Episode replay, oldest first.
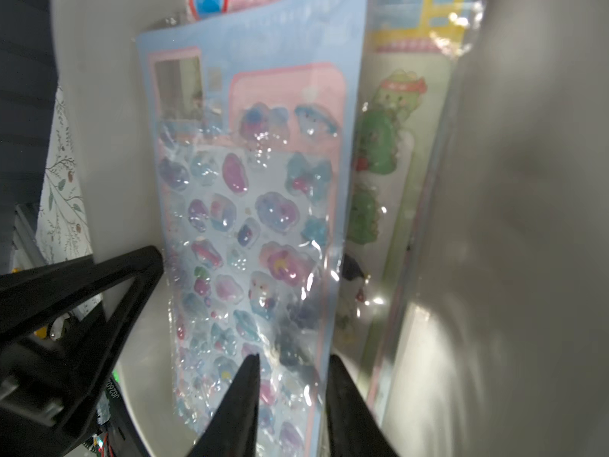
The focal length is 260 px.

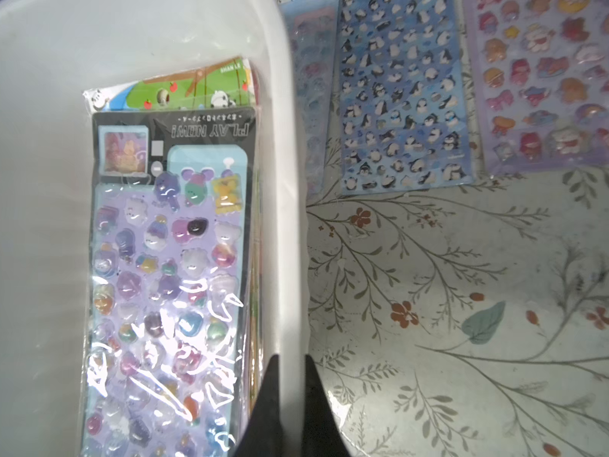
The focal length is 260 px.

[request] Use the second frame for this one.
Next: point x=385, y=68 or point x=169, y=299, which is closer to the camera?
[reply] point x=169, y=299
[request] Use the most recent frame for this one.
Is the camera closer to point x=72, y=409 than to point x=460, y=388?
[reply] Yes.
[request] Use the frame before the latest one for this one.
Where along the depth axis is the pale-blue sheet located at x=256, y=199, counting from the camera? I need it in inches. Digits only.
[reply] 3.8
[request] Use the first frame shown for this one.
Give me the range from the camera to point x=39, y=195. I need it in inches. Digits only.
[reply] 15.3
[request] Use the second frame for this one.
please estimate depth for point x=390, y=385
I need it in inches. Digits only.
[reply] 7.6
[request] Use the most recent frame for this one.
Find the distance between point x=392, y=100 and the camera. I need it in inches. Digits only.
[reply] 8.7
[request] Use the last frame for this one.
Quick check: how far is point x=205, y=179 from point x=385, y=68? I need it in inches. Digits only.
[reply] 7.8
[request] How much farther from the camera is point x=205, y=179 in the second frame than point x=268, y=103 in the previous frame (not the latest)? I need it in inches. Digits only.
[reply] 1.1
